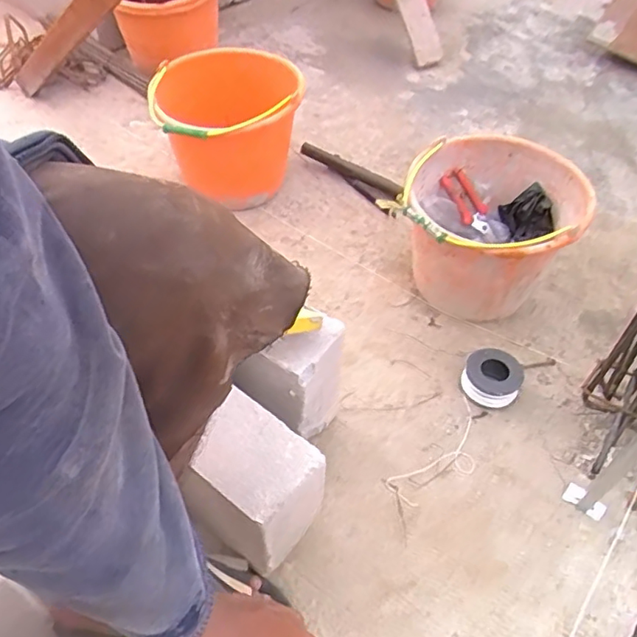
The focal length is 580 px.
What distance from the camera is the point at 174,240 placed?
32.1 centimetres

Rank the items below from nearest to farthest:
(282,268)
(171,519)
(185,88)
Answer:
(171,519) < (282,268) < (185,88)

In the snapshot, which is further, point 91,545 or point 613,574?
point 613,574

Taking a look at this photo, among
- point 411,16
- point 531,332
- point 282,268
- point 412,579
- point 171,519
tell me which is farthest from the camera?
point 411,16

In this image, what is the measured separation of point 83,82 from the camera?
1438 mm

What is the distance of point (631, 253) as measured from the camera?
3.728 feet

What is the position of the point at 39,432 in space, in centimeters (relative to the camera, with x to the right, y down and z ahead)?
(-13.0, 5.3, 26.8)

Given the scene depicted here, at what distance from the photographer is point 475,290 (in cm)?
93.3

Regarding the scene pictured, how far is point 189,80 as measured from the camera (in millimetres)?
1207

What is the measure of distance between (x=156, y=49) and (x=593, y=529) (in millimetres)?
1381

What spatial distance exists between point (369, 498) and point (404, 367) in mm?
232

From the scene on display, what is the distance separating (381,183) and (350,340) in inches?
16.36

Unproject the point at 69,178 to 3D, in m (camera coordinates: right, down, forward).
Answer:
(-0.137, -0.077, 0.316)

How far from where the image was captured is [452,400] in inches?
35.30

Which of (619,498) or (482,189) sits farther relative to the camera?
(482,189)

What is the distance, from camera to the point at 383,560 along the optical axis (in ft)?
2.42

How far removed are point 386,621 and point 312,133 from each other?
1080 mm

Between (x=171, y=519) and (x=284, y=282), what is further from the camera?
(x=284, y=282)

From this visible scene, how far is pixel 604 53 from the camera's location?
5.033 feet

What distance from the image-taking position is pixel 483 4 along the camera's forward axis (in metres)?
1.96

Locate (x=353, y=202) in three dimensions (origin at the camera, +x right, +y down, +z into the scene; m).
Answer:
(0.073, -0.243, 1.206)

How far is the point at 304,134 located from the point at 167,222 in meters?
1.15

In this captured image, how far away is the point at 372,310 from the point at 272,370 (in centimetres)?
35.9
